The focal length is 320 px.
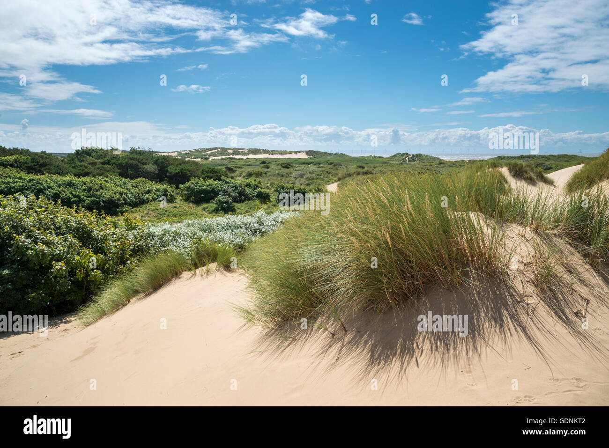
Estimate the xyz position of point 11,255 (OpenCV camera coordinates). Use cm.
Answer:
(-630, 68, 691)

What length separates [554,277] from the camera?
3166mm

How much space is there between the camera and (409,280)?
131 inches

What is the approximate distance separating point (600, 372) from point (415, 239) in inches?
65.1

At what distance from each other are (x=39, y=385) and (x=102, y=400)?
5.53 feet

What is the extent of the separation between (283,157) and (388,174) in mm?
68202

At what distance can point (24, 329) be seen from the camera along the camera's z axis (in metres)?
6.88

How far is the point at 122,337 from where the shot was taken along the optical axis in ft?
18.1

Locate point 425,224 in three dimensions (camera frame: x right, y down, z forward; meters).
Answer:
(1.27, 0.00, 3.36)

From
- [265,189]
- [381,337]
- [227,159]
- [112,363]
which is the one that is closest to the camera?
[381,337]

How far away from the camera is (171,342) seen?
485cm

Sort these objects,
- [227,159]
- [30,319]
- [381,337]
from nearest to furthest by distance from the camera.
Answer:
[381,337] → [30,319] → [227,159]

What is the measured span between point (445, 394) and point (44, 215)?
9372 millimetres

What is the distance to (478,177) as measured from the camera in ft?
16.4

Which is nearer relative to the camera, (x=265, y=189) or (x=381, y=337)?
(x=381, y=337)

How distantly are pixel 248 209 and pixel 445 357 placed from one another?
1868 cm

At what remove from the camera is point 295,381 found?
10.2 feet

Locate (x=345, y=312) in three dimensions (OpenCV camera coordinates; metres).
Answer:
(0.47, 1.03, 3.71)

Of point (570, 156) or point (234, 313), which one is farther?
point (570, 156)

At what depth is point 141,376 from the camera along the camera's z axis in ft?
13.3

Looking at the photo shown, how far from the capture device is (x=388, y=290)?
130 inches

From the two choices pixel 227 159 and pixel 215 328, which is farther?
pixel 227 159

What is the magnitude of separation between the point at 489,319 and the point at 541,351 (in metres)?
0.43
